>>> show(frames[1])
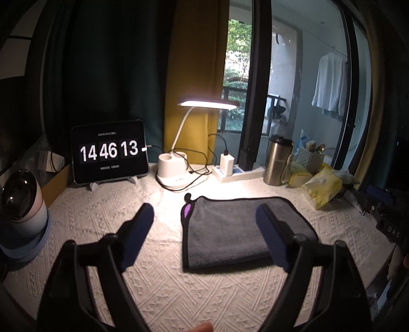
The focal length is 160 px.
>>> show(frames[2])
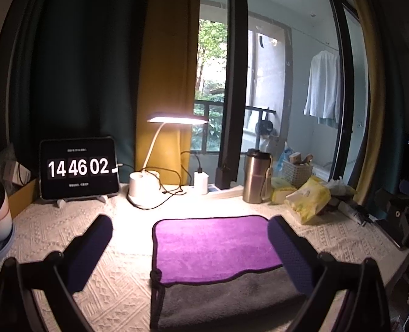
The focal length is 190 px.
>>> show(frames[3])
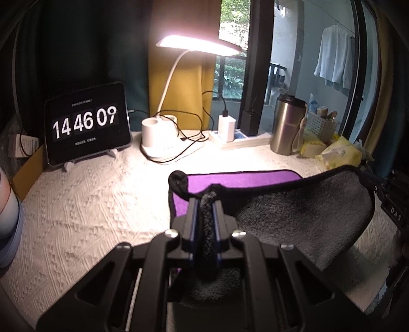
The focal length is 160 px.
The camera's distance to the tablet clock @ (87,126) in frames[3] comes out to 30.6 cm.
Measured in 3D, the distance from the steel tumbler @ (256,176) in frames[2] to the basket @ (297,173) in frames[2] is 19.4 cm.
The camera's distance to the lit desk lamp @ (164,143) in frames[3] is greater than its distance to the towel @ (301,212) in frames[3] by 24.7 cm.
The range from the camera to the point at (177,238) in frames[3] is 7.6 cm.
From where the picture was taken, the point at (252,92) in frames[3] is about 51.4 cm away.
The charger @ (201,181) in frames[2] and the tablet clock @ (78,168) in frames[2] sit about 36.7 cm from each other.
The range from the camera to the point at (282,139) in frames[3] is 38.5 cm.
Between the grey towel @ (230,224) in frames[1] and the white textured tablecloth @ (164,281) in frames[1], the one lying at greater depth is the grey towel.
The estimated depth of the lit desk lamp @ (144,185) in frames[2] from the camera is 51.2 cm.
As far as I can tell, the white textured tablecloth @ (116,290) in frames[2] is 21.8 cm from the camera.
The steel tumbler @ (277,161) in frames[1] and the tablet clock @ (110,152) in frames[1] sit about 52.3 cm from each other.
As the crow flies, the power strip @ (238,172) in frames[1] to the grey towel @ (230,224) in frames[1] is 22.9 cm.
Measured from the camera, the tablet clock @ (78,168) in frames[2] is 45.1 cm away.
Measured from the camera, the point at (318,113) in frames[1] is 196.3 cm away.
